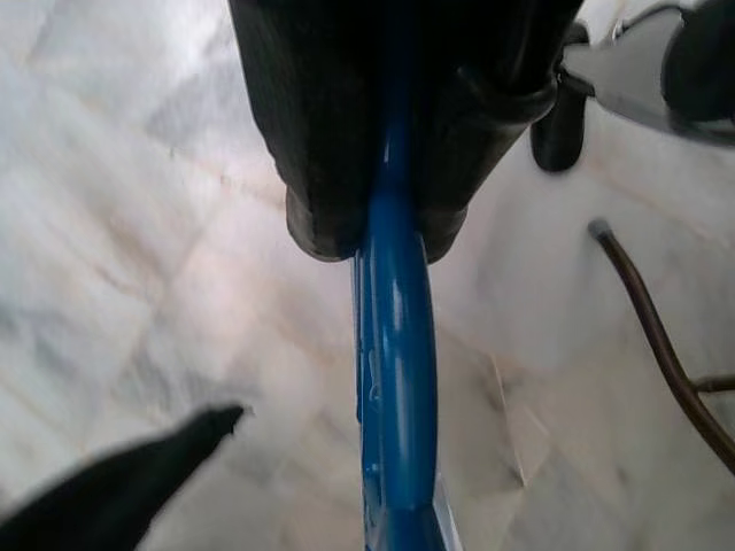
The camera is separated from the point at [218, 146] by 60.3 centimetres.
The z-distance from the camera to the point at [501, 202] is 60.2 centimetres.
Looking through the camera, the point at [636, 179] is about 59.7 centimetres away.
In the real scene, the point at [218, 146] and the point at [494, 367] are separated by 47.1 centimetres, point to point.
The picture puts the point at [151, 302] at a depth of 62.5 centimetres.
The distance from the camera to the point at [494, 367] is 62.6 centimetres.
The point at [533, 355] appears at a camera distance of 62.3 centimetres.
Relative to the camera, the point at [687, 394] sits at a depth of 56.5 centimetres.
